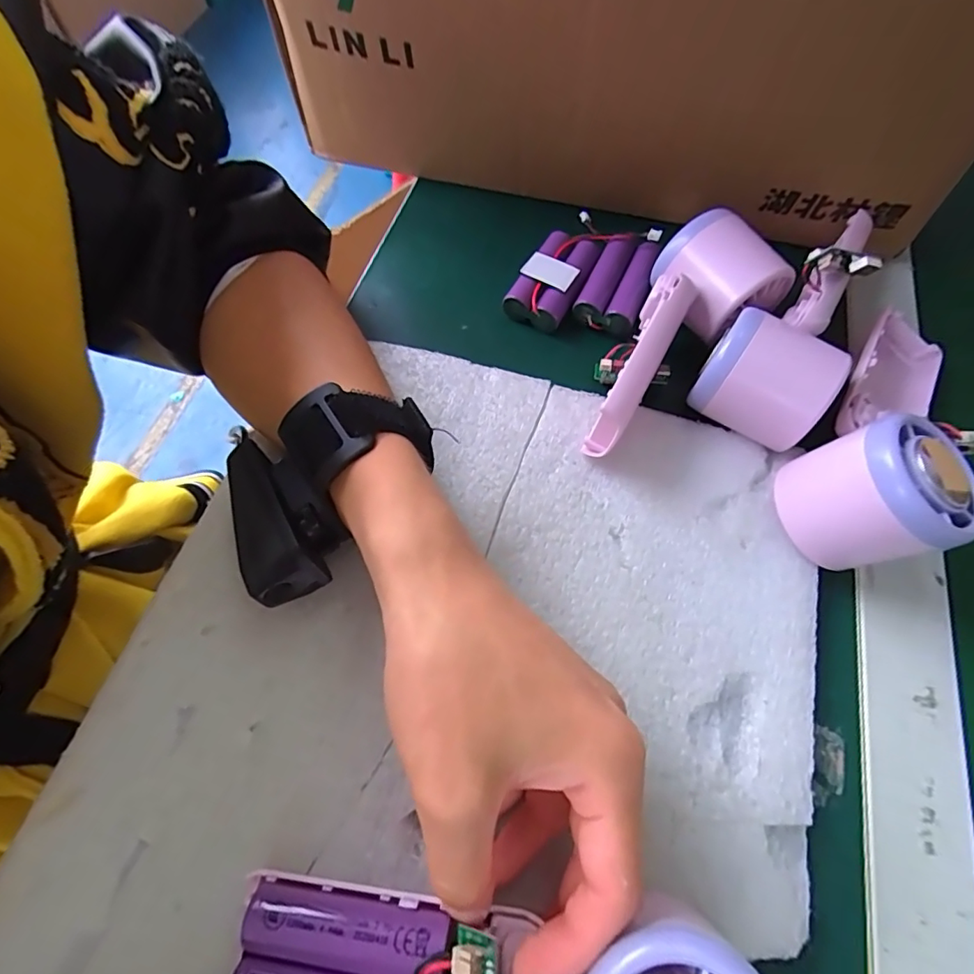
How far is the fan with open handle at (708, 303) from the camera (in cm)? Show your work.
Edge pixels: (582, 451), (792, 268)
Physical size ≈ 14.4 cm
Size in the image = √((792 − 582)² + (451 − 268)²) = 279 px
Focal length ≈ 530 px
Depth = focal length × physical size ÷ size in the image = 530 × 14.4 ÷ 279 = 27.4 cm
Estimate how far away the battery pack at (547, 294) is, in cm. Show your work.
Edge pixels: (588, 233), (533, 327)
Physical size ≈ 6.6 cm
Size in the image = √((588 − 533)² + (327 − 233)²) = 109 px
Depth = focal length × physical size ÷ size in the image = 530 × 6.6 ÷ 109 = 32.1 cm
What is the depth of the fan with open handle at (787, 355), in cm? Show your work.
Edge pixels: (869, 213), (720, 424)
Physical size ≈ 13.3 cm
Size in the image = √((869 − 720)² + (424 − 213)²) = 258 px
Depth = focal length × physical size ÷ size in the image = 530 × 13.3 ÷ 258 = 27.3 cm
